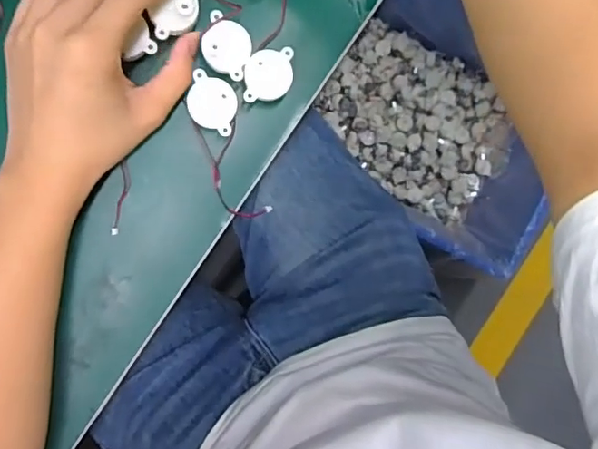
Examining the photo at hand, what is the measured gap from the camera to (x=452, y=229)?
110.0cm

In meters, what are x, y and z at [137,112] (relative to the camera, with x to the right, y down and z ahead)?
(-0.100, -0.070, 0.330)

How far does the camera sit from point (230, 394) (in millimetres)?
532

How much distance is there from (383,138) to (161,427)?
722 mm

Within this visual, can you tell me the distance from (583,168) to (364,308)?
297mm

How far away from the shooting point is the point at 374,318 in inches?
22.07

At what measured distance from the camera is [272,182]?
580 mm

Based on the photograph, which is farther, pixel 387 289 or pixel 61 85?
pixel 387 289

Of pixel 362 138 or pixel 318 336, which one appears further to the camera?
pixel 362 138

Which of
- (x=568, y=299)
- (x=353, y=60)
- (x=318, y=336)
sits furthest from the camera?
(x=353, y=60)

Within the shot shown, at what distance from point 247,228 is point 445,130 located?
61.9 centimetres

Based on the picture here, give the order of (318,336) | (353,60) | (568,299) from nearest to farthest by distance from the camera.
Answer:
(568,299), (318,336), (353,60)

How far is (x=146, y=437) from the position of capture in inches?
21.62

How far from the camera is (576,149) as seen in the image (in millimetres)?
300

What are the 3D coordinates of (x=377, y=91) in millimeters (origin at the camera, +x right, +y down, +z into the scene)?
(162, -273, 1066)

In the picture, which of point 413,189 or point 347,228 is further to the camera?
point 413,189

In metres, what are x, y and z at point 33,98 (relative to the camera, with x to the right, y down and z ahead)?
(-0.153, -0.073, 0.308)

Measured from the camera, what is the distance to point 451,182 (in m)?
1.092

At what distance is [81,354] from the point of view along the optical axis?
1.206 ft

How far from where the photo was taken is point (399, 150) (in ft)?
3.504

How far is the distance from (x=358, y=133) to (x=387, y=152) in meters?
0.070

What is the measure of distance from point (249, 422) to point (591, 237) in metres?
0.361

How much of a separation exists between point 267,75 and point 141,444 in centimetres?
41.3
